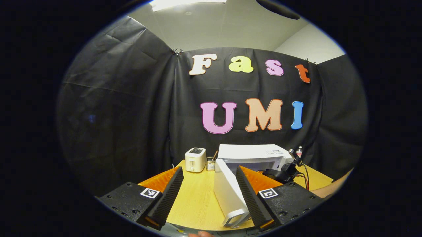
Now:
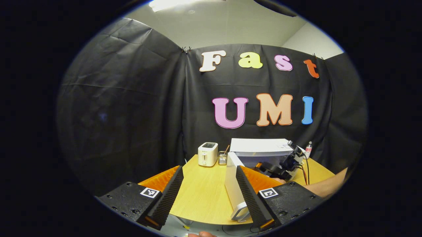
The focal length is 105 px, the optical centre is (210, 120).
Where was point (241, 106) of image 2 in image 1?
[230, 111]
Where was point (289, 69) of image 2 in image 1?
[280, 74]
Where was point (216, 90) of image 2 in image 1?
[204, 94]
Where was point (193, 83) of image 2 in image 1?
[181, 86]
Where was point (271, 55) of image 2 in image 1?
[262, 59]
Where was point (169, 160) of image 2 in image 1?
[156, 165]
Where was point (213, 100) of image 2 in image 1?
[202, 105]
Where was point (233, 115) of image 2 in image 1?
[222, 120]
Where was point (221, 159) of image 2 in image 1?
[209, 164]
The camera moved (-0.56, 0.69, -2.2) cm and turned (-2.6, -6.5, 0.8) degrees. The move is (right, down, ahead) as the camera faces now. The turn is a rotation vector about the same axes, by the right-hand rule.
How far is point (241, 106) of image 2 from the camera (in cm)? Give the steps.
In image 1: (230, 111)
Lens distortion: small
With the camera's turn undone = (230, 111) rotated by (2.6, 6.5, -0.8) degrees = (243, 105)
Parallax in x = 243 − 241 = 2 px, too small to triangulate
Depth by eye ≈ 83.7 cm
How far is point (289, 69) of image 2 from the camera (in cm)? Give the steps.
In image 1: (280, 74)
Lens distortion: too large to triangulate
Depth by eye ≈ 67.4 cm
